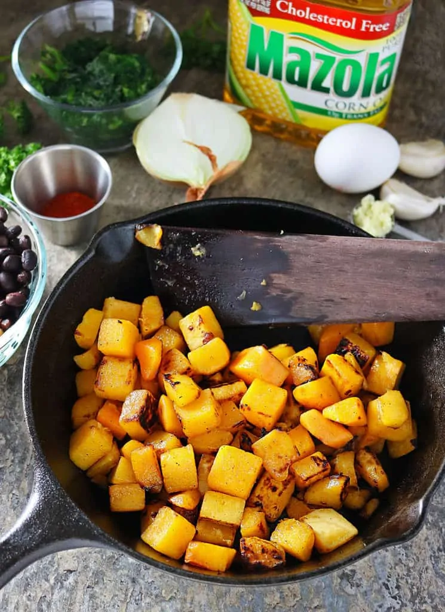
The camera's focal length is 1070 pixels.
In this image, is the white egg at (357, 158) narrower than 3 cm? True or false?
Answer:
false
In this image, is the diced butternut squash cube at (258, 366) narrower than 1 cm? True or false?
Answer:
false
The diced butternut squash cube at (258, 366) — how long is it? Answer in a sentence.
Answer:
It measures roughly 3 cm.
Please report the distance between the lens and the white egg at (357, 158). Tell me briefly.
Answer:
Around 66 cm.
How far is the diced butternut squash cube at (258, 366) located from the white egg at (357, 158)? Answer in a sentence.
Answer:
I get 16 cm.
